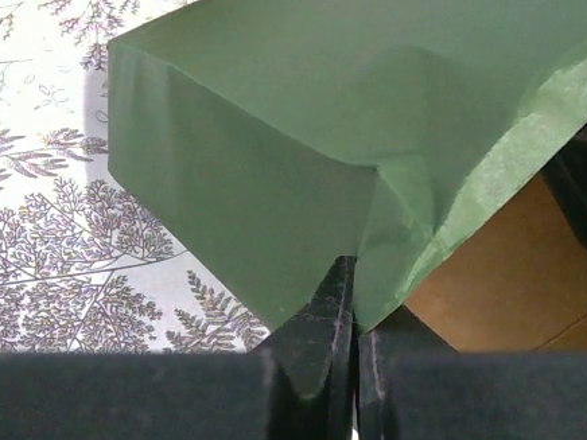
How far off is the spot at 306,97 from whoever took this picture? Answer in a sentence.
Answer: The spot at 306,97 is at a depth of 148 mm.
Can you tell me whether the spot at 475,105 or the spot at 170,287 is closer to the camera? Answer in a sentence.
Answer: In this photo, of the spot at 475,105 and the spot at 170,287, the one closer to the camera is the spot at 475,105.
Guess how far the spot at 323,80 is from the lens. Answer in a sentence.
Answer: Looking through the camera, the spot at 323,80 is about 149 mm away.
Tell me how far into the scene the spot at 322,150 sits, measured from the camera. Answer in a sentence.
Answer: The estimated depth of the spot at 322,150 from the camera is 130 mm.
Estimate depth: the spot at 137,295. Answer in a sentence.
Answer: The distance from the camera to the spot at 137,295 is 313 mm.
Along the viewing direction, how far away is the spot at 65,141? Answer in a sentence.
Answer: In camera coordinates, the spot at 65,141 has a depth of 324 mm.
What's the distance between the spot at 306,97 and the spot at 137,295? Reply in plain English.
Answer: Straight-line distance, the spot at 306,97 to the spot at 137,295: 198 mm.
